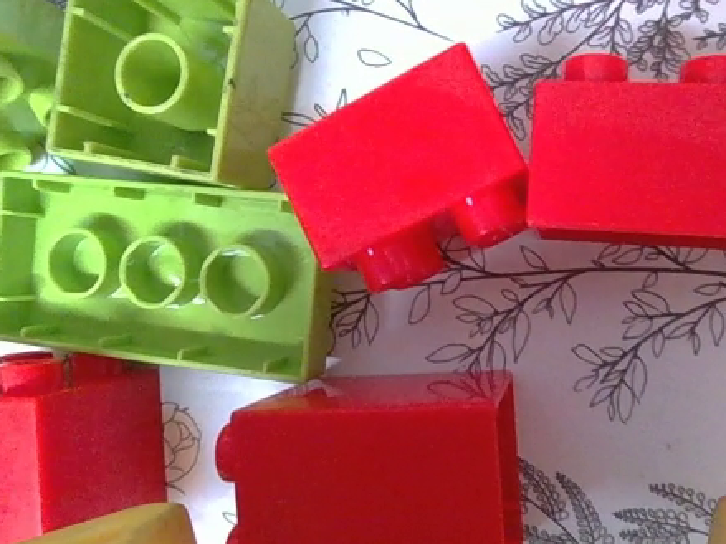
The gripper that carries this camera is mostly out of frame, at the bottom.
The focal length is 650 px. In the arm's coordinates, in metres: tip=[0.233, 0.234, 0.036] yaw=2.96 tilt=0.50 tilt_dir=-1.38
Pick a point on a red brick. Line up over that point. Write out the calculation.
Red brick: pixel (376, 500)
Where the gripper would land: (452, 529)
Gap right in the picture ≈ -0.009 m
Gap up in the picture ≈ 0.005 m
Picture right, in the arm's axes = (cos(yaw), sin(yaw)) = (cos(2.96), sin(2.96)) = (-0.984, 0.181)
Picture up, in the arm's axes = (-sin(yaw), cos(yaw)) = (-0.181, -0.984)
Move = gap right × picture right + gap up × picture up = -0.009 × (-0.984, 0.181) + 0.005 × (-0.181, -0.984) = (0.008, -0.007) m
Goal = tip + move = (0.233, 0.234) + (0.008, -0.007) = (0.241, 0.227) m
Distance to move = √(0.008² + (-0.007)²) = 0.011 m
Already lined up (within 0.02 m)? 0.011 < 0.02, so yes
